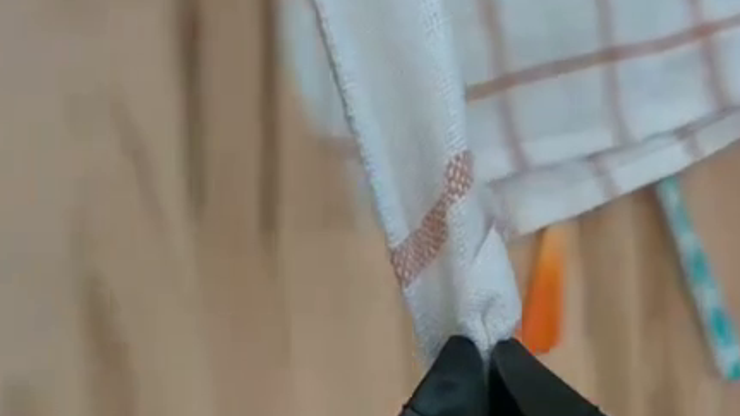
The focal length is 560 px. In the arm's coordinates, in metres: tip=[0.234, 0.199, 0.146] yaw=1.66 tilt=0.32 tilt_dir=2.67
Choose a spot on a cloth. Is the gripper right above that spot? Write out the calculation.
Cloth: at (545, 78)
Going straight down, the gripper lands at: (403, 279)
Offset right in the picture: about 0.067 m
Offset up in the picture: about 0.092 m
Picture right, in the arm's axes = (cos(yaw), sin(yaw)) = (cos(1.66), sin(1.66)) = (-0.089, 0.996)
Picture up, in the arm's axes = (-sin(yaw), cos(yaw)) = (-0.996, -0.089)
Move = offset right * picture right + offset up * picture up = 0.067 * (-0.089, 0.996) + 0.092 * (-0.996, -0.089) = (-0.098, 0.059) m
Target = tip + move = (0.234, 0.199) + (-0.098, 0.059) = (0.136, 0.258) m
Length of the move = sqrt((-0.098)^2 + 0.059^2) = 0.114 m
Lined up (within 0.02 m)? 0.114 >= 0.02, so no
